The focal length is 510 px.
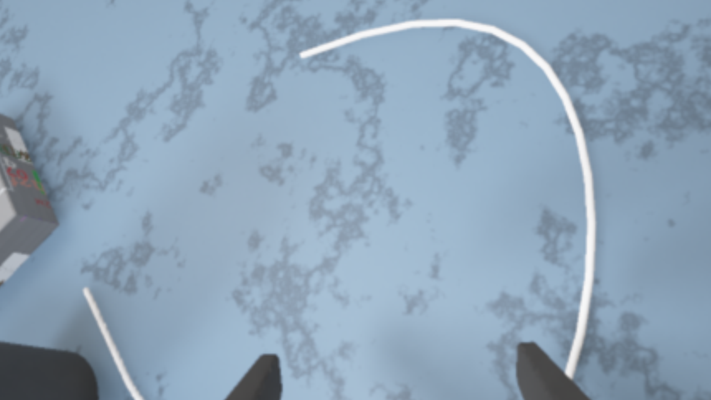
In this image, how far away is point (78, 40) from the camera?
15.06 inches

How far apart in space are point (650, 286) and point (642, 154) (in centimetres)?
5.3

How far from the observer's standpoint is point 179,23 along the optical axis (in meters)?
0.341

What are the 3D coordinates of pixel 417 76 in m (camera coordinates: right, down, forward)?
(0.031, -0.062, 0.253)

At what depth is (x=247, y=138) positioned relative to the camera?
28.9 cm

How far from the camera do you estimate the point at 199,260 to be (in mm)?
280

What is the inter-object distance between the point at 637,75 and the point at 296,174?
0.166 m

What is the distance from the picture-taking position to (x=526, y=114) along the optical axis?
0.224 metres

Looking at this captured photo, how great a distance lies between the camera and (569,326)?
193mm

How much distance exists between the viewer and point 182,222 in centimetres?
29.2

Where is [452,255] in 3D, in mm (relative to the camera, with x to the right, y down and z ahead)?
(42, 24, 221)

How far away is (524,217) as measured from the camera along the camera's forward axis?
0.212 metres

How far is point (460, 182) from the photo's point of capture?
0.228m

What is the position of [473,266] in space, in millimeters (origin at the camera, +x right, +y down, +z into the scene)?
(51, 28, 216)
